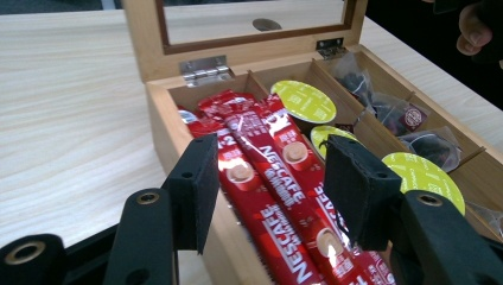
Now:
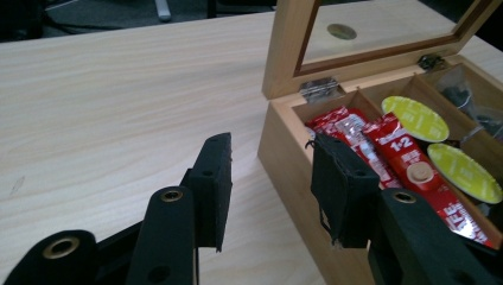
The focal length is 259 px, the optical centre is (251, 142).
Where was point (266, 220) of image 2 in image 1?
hidden
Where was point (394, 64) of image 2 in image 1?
[291, 49]
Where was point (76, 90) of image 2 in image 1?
out of view
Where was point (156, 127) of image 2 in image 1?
[37, 120]
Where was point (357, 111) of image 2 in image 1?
[248, 94]
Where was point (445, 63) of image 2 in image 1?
[345, 51]
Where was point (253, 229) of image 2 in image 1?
hidden
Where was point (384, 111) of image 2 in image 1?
[272, 93]
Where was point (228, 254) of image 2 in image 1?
hidden
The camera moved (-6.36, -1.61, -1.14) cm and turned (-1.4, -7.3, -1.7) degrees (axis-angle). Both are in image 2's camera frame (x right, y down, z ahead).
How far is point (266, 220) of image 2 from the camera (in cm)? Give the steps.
Same point in image 1: hidden, so can't triangulate
Estimated depth ≈ 21.7 cm
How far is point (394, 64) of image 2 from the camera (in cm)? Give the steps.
Same point in image 1: (291, 49)
Lens distortion: small
Corrected for the turn = (291, 49) rotated by (1.4, 7.3, 1.7) degrees = (329, 41)
Parallax in x = 329 - 394 = -65 px
Pixels from centre = 329 - 251 = 78 px
Depth = (focal length * move right - pixels from centre * move ahead) / parallax = (259 * (-6.36) - 78 * (-1.14)) / (-65) = (-1647.24 - (-88.92)) / (-65) = -1558.32 / (-65) = 24.0 cm
